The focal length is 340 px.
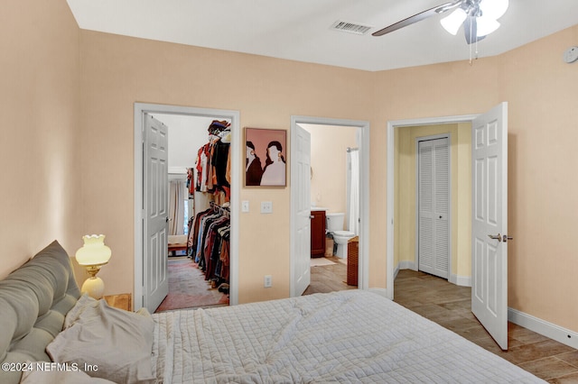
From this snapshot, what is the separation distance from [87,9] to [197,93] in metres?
1.03

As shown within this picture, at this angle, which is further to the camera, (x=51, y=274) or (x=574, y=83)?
(x=574, y=83)

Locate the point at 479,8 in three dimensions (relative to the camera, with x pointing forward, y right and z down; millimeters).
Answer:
(1995, 1123, -1085)

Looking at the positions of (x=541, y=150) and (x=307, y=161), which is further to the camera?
(x=307, y=161)

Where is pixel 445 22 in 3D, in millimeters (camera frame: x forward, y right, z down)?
(2143, 994, -1080)

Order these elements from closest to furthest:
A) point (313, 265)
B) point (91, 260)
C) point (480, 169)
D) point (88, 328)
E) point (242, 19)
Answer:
1. point (88, 328)
2. point (91, 260)
3. point (242, 19)
4. point (480, 169)
5. point (313, 265)

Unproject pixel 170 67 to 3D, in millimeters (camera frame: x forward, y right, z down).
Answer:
(3133, -1101, -1160)

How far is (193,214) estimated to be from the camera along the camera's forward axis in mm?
6445

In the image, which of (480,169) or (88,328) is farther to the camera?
(480,169)

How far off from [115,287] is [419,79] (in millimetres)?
3715

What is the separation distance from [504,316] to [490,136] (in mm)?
1532

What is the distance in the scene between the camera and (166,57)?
312 centimetres

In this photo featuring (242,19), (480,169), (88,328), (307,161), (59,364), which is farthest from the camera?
(307,161)

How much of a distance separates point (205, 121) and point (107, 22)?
13.0 feet

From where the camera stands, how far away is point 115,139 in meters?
2.97

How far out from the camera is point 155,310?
347cm

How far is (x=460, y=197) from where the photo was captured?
4582 millimetres

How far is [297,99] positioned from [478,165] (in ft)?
6.30

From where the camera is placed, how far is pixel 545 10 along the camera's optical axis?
255 centimetres

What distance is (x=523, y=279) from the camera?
3.24 meters

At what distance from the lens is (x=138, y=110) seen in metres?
3.03

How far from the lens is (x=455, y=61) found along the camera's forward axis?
3.59 meters

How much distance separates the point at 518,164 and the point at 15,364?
3.87m
